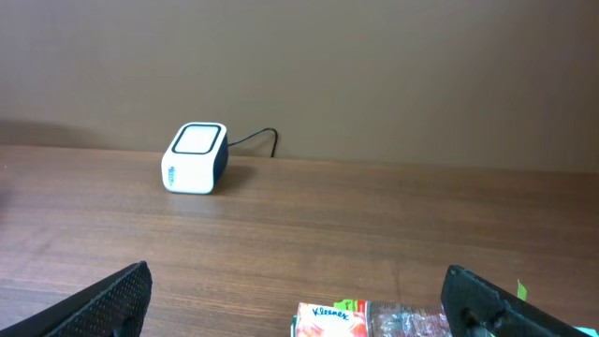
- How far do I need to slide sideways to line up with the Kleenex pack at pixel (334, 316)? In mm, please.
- 29 mm to the right
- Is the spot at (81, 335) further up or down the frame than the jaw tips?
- Down
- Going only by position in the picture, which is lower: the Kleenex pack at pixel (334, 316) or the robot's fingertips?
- The Kleenex pack at pixel (334, 316)
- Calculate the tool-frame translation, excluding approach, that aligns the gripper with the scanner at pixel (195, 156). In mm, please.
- 170 mm to the left, 120 mm down
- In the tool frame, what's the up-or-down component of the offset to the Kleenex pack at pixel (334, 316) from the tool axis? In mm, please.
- 134 mm down
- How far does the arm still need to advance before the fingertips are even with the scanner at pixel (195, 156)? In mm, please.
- About 389 mm
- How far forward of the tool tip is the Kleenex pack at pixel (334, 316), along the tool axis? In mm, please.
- About 96 mm
